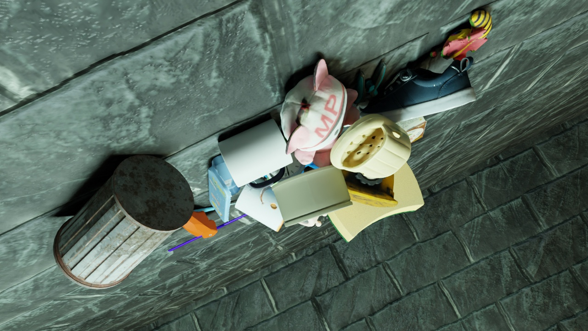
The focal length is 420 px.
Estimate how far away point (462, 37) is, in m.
0.67
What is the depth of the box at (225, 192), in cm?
80.8
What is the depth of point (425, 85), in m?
0.71
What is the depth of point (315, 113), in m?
0.61
